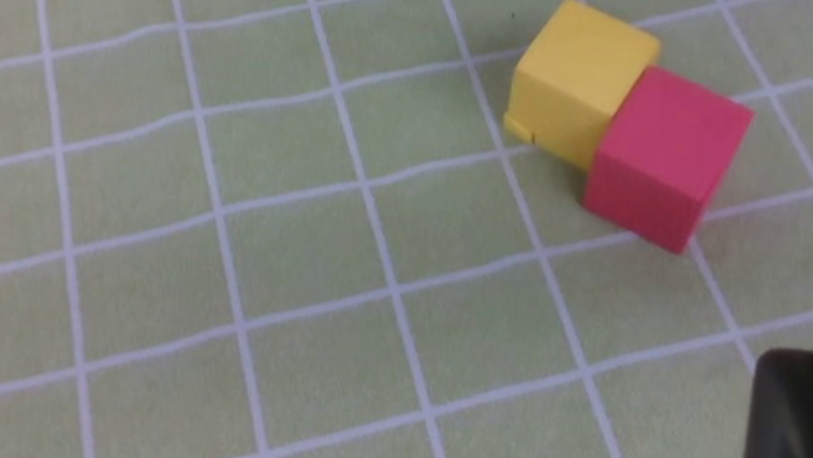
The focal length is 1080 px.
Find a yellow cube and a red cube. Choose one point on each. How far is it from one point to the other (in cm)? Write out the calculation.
Yellow cube: pixel (585, 60), depth ≈ 34.6 cm
Red cube: pixel (664, 153), depth ≈ 32.7 cm
Difference in the image plane ≈ 3.6 cm
Depth difference = 34.6 - 32.7 = 1.9 cm
Total distance = √(difference in the image plane² + depth difference²) = √(3.6² + 1.9²) = 4.1 cm
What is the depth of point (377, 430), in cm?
31.9
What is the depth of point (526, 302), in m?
0.340
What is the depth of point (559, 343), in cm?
33.2
